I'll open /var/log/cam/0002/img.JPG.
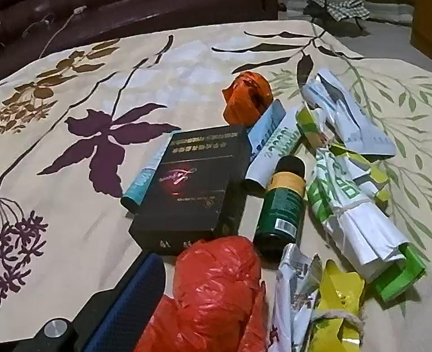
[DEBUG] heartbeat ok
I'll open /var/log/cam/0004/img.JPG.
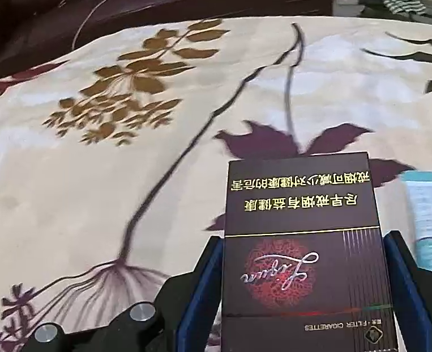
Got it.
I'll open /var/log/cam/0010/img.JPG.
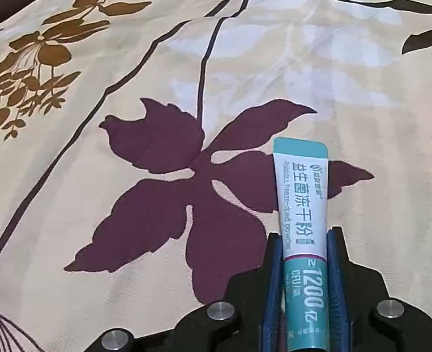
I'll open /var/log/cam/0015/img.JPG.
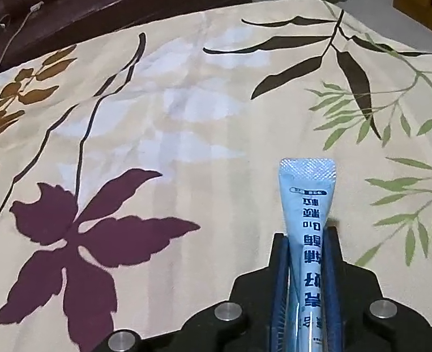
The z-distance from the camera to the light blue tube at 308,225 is 4.6 inches.
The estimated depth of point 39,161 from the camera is 9.4 inches.
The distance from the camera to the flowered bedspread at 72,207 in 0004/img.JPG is 8.9 inches.
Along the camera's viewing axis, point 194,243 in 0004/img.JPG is 7.5 inches out.
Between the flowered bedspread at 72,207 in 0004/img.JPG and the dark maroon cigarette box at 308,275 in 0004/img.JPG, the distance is 6.9 inches.
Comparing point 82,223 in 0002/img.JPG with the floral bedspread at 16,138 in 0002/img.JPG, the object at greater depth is the floral bedspread at 16,138 in 0002/img.JPG.
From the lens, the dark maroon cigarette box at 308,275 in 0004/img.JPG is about 4.2 inches away.
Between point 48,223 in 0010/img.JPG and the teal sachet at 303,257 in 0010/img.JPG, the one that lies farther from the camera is point 48,223 in 0010/img.JPG.
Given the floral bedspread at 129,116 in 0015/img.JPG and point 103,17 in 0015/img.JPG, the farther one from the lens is point 103,17 in 0015/img.JPG.
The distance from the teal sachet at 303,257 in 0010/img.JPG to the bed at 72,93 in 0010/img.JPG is 7.0 inches.
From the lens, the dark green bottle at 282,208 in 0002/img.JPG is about 7.5 inches away.
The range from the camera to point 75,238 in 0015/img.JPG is 7.3 inches.
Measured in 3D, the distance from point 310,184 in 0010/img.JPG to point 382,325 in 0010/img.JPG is 2.7 inches.
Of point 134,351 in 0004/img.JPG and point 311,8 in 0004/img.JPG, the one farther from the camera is point 311,8 in 0004/img.JPG.
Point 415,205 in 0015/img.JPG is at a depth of 6.1 inches.
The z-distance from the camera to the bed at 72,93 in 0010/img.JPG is 8.3 inches.
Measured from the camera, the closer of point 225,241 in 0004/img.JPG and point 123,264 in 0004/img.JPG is point 225,241 in 0004/img.JPG.
